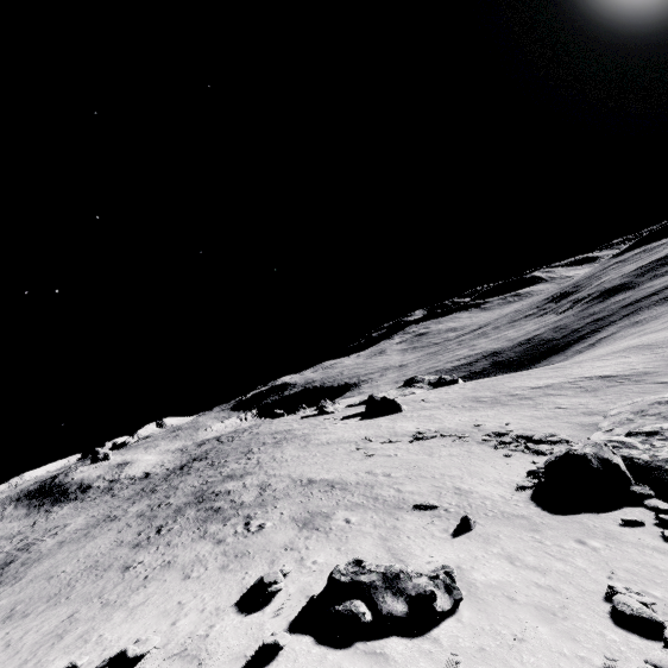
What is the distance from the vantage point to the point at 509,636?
25.7 feet

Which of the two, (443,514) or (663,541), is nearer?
(663,541)

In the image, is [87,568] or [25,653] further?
[87,568]

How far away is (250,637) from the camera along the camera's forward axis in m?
8.58

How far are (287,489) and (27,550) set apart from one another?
27.1 m

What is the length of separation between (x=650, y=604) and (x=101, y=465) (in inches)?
3132

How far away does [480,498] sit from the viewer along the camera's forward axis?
665 inches

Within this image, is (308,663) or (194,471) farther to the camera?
(194,471)

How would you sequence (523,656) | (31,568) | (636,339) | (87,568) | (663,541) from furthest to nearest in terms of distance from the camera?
(636,339) > (31,568) > (87,568) > (663,541) > (523,656)

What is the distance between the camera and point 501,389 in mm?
51234

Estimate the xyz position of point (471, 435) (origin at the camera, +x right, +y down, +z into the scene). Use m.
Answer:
(11.20, 8.43, 30.92)

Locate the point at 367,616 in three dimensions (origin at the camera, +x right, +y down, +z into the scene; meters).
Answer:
(0.73, 6.14, 8.20)

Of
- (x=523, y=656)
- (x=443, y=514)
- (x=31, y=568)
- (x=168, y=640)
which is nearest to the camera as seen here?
(x=523, y=656)

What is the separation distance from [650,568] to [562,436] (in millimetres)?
17880

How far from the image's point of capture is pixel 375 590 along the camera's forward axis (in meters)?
8.77

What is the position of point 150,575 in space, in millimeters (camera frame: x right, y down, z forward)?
(-7496, 9949, 15510)

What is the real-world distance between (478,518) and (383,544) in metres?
4.11

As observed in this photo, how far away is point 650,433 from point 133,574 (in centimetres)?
2809

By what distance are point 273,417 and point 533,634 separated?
7373 cm

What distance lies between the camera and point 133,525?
1036 inches

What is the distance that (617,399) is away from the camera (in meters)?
34.2

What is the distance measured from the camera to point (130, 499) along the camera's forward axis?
4018 centimetres

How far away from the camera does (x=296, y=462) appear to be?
2977 cm
